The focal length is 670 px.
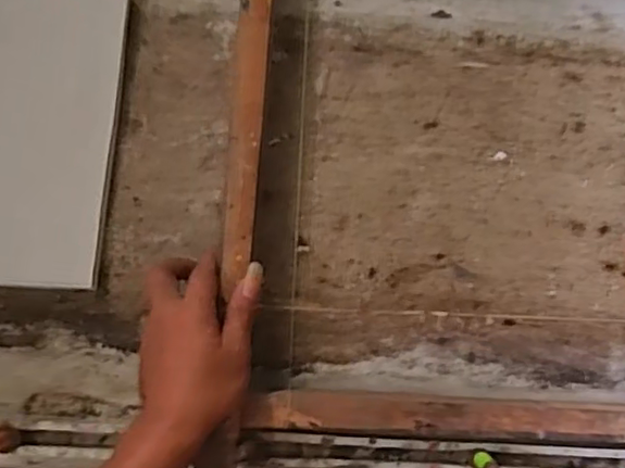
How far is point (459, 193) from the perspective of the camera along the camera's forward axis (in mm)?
602

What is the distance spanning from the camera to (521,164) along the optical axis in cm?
59.8

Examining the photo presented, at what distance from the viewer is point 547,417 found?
53.3 centimetres

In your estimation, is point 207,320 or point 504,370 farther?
point 504,370

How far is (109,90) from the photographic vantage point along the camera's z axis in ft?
1.970

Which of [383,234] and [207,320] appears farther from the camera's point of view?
[383,234]

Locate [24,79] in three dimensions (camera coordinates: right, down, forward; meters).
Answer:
(-0.235, -0.129, 0.592)

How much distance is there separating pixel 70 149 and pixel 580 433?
48.9cm

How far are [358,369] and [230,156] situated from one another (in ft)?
0.707

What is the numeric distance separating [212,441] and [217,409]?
4.0 centimetres

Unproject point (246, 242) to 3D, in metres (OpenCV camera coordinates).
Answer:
(-0.051, 0.007, 0.560)

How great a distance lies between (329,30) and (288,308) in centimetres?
25.6

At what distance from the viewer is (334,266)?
0.600 metres

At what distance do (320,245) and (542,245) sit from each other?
0.669 ft

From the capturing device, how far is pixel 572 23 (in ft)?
1.983

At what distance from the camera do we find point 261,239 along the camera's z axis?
59.9 cm

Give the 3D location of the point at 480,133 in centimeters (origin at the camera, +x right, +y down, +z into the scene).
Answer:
(15.8, -9.4, 60.4)

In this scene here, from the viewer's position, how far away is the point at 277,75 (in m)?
0.616

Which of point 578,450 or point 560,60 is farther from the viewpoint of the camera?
point 560,60

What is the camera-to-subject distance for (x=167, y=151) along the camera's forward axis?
61.4 cm

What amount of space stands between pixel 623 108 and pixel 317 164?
292 mm
